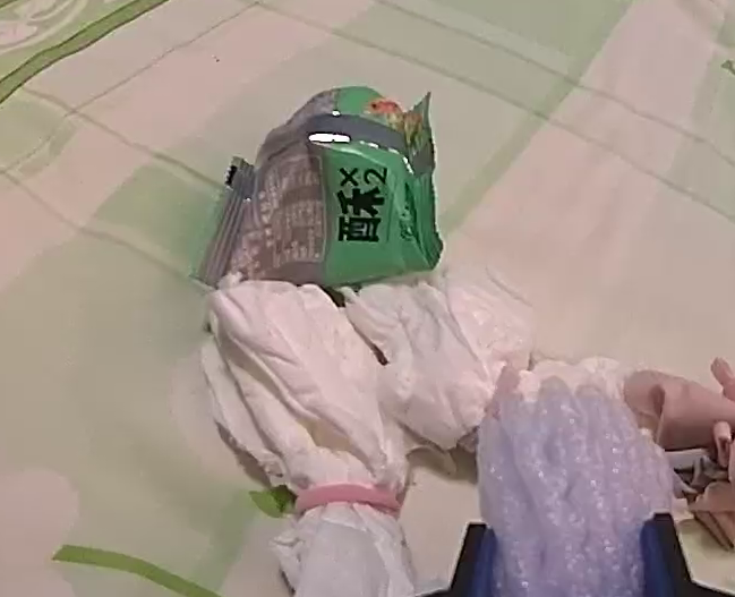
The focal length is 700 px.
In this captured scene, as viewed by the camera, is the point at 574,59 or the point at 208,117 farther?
the point at 574,59

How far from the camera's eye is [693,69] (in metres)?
0.364

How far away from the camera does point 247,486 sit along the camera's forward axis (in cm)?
19.0

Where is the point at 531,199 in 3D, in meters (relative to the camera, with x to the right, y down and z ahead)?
(0.066, -0.041, 0.279)

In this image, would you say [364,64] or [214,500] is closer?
[214,500]

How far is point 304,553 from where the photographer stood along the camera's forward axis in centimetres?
15.0

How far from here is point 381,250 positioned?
8.28 inches

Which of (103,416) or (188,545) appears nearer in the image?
(188,545)

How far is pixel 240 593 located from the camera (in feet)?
0.560

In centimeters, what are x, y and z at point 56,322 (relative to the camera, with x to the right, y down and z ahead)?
(-10.7, 0.5, 22.0)

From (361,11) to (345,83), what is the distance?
0.231ft

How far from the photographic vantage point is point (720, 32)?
39.8cm

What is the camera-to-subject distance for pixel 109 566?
0.559 feet

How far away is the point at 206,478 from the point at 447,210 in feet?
0.456

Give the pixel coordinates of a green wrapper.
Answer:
(338, 201)

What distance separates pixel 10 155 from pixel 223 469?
0.177m

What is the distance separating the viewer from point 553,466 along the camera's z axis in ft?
0.356

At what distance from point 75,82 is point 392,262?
204 mm
